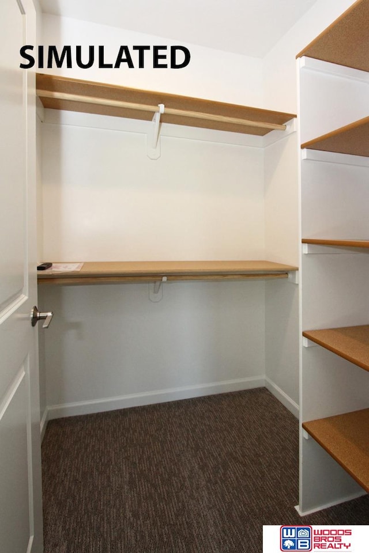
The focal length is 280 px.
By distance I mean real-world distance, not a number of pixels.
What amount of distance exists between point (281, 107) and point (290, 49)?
36 cm

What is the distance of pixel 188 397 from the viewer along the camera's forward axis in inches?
88.6

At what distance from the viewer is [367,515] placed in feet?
4.15

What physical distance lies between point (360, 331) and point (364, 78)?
116 cm

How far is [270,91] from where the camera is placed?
2.19 m

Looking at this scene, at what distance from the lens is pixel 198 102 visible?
1688 mm

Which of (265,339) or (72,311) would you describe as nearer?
(72,311)

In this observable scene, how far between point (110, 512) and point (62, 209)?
173 centimetres

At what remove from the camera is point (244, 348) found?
7.77 feet

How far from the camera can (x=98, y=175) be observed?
6.43ft

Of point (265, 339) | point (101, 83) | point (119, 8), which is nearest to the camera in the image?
point (101, 83)

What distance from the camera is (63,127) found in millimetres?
1874

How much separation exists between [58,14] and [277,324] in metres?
2.60

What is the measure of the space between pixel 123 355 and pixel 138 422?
1.52 ft

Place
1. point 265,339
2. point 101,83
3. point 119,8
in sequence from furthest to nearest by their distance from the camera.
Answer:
point 265,339 → point 119,8 → point 101,83

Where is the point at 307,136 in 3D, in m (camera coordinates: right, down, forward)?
(0.53, -0.60, 1.22)

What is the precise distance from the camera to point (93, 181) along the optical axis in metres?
1.96

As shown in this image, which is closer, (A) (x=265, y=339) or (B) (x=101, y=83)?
(B) (x=101, y=83)

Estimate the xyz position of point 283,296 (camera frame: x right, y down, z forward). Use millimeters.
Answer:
(753, 155, 2152)

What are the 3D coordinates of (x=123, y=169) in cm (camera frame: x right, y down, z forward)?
(-43, -76, 200)

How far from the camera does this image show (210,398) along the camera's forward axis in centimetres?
226

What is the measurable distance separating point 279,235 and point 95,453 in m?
1.90
